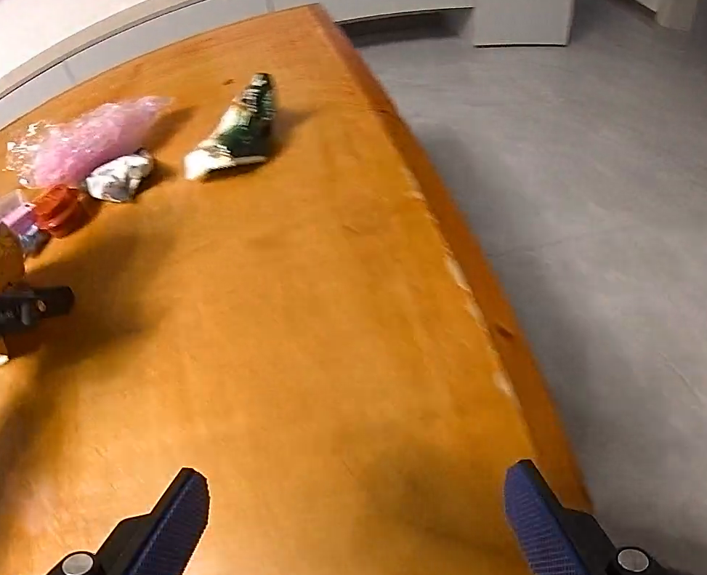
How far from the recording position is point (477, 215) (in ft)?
2.856

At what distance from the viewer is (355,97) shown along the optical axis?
1.180ft

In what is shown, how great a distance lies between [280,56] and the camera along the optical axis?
441 mm

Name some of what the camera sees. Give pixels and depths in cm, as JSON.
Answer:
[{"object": "grey tiled floor", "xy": [679, 227], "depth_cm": 80.9}]

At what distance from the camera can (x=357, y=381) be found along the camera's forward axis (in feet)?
0.682

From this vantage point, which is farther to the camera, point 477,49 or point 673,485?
point 477,49

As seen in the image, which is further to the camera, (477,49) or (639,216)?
(477,49)

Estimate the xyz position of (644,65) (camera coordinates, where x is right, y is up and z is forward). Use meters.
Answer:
(1.108, 0.918, 1.313)

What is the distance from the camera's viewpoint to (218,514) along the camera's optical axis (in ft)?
0.578

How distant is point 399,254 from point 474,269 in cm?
4.2

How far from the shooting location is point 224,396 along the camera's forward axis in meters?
0.211

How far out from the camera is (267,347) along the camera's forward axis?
8.83 inches

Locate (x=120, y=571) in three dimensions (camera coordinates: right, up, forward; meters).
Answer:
(-0.045, -0.052, 0.063)

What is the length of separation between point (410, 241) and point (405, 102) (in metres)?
1.033

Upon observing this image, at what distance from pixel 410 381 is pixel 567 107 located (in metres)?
1.209

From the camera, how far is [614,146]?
0.989 meters

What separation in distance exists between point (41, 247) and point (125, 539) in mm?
330

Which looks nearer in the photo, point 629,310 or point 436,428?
point 436,428
